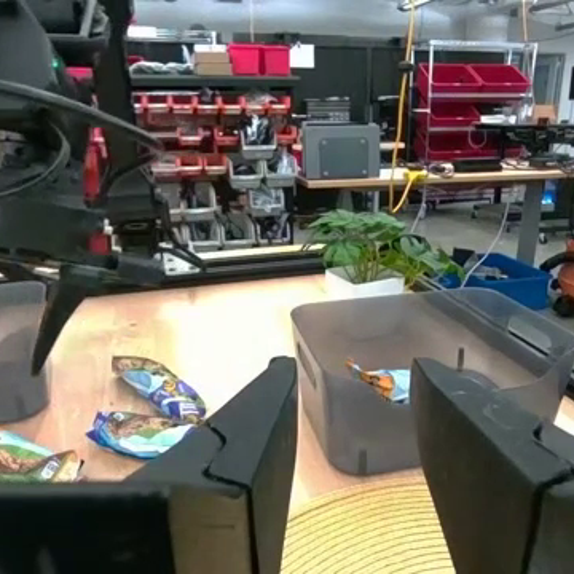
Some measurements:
What's the forward offset of the bin at (378, 332) from the fingertips along the tool axis?
[1] 330 mm
[2] 188 mm
1
Does the bin at (378, 332) sit on the left-hand side of the gripper in this picture?
[1] No
[2] Yes
1
